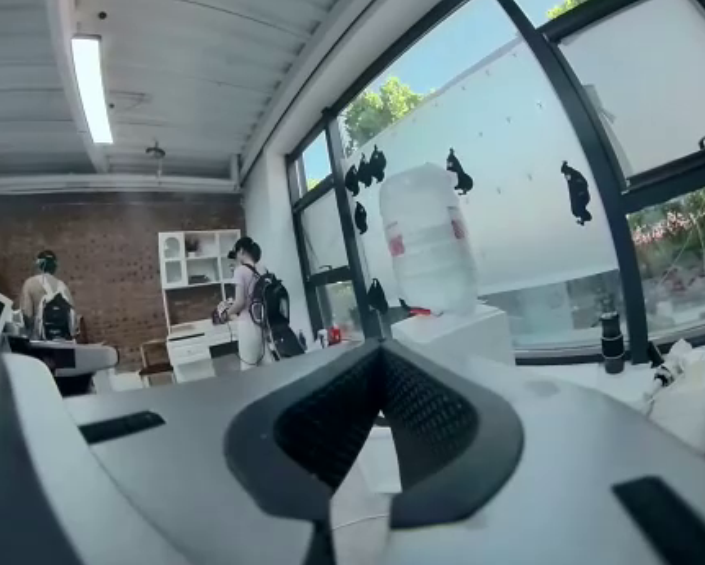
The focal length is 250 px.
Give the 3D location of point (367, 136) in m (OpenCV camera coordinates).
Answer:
(0.101, -1.161, 1.748)

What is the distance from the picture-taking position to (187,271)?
2971 millimetres

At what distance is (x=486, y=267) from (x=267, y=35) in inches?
92.80

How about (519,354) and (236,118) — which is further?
(236,118)

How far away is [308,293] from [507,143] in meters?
2.461

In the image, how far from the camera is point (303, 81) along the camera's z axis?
1714mm

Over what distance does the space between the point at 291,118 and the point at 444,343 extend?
2.462m

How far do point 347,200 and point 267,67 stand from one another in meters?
1.474

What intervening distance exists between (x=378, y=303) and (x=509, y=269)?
105.0 centimetres

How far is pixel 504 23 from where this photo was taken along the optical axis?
2.348 ft

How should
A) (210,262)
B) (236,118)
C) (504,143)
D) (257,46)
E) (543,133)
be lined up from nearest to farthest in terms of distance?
(543,133)
(504,143)
(257,46)
(236,118)
(210,262)

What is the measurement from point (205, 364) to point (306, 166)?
2496mm

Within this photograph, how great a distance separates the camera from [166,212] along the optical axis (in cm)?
301.6

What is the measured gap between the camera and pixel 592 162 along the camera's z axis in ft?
2.115

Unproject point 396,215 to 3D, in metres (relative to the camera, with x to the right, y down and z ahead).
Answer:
(0.134, -0.203, 0.723)

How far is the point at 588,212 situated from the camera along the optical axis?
29.89 inches

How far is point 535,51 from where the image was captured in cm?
62.4

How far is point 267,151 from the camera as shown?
105.09 inches

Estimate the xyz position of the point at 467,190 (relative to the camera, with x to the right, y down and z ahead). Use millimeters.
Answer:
(640, -494, 1214)

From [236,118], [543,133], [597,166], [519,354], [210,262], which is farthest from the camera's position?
[210,262]

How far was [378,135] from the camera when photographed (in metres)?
1.644

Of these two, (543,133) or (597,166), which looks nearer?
(597,166)
